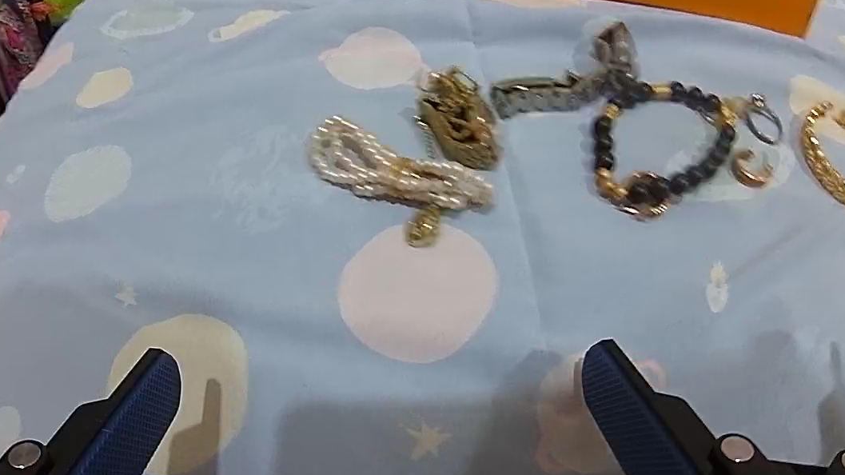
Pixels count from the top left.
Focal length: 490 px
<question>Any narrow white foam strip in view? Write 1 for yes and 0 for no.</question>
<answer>0</answer>
